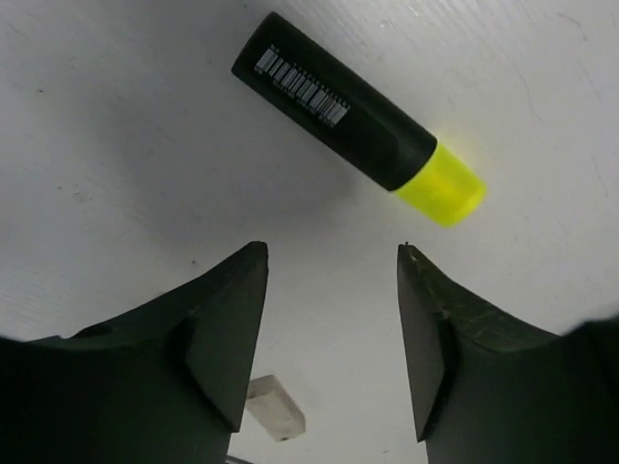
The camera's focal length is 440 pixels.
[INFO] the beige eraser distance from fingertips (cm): 14.8
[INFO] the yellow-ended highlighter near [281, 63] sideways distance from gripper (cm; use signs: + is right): -1.5
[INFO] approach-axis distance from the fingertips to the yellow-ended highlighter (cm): 3.8
